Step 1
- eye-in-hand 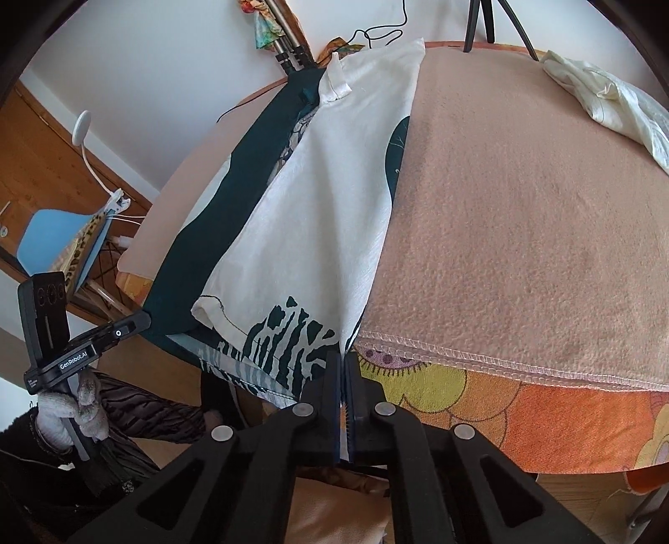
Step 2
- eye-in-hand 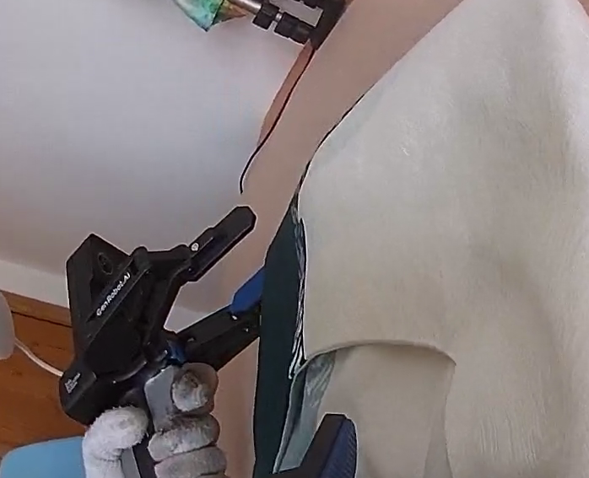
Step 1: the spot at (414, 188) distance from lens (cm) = 15.9
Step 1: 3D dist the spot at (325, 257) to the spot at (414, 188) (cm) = 7.9
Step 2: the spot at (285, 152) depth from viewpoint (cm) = 47.4
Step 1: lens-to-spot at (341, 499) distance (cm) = 33.9
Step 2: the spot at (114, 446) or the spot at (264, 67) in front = spot at (114, 446)
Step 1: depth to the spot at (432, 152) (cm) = 16.6
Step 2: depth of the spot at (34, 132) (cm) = 94.6
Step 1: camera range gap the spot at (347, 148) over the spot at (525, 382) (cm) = 9.2
